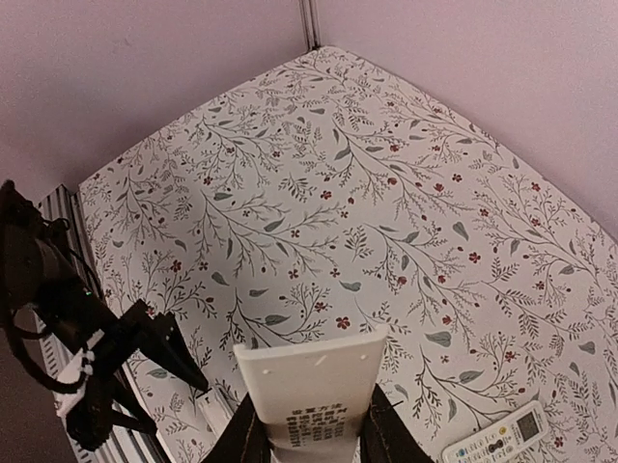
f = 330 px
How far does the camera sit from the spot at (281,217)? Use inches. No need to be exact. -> 19 inches
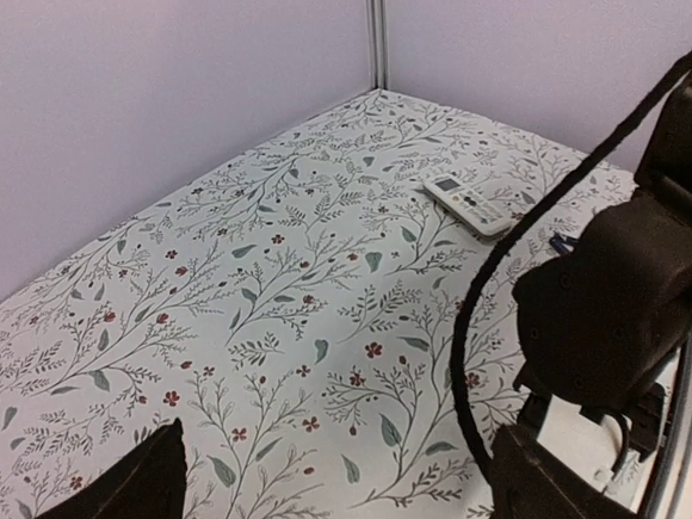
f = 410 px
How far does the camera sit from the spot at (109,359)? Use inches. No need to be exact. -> 15 inches
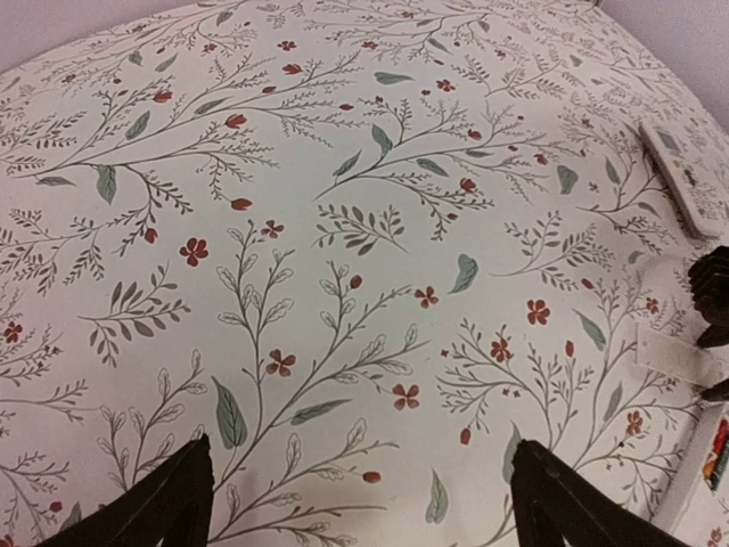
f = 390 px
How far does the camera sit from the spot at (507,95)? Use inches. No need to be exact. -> 12 inches
